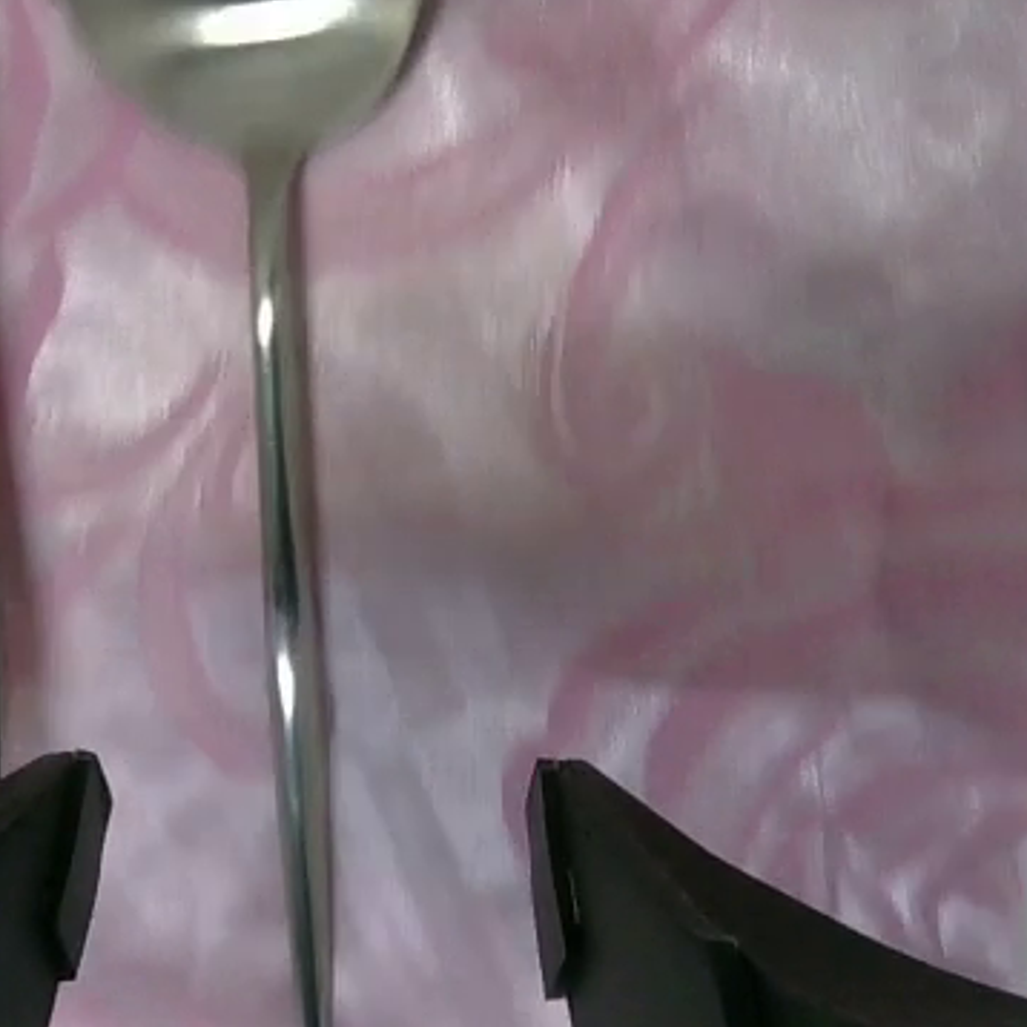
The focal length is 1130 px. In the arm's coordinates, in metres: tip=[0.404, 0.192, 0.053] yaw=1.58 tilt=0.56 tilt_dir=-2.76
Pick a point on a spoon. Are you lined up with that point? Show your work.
Spoon: pixel (256, 58)
Spot straight below the gripper: (360, 701)
Offset right in the picture ~ -0.012 m
Offset up in the picture ~ 0.089 m
Picture right, in the arm's axes = (cos(yaw), sin(yaw)) = (cos(1.58), sin(1.58)) = (-0.009, 1.000)
Picture up, in the arm's axes = (-sin(yaw), cos(yaw)) = (-1.000, -0.009)
Move = offset right * picture right + offset up * picture up = -0.012 * (-0.009, 1.000) + 0.089 * (-1.000, -0.009) = (-0.089, -0.013) m
New position = tip + move = (0.404, 0.192) + (-0.089, -0.013) = (0.315, 0.179) m
Length of the move = sqrt((-0.089)**2 + (-0.013)**2) = 0.090 m
Lined up (within 0.02 m)? 0.090 >= 0.02, so no
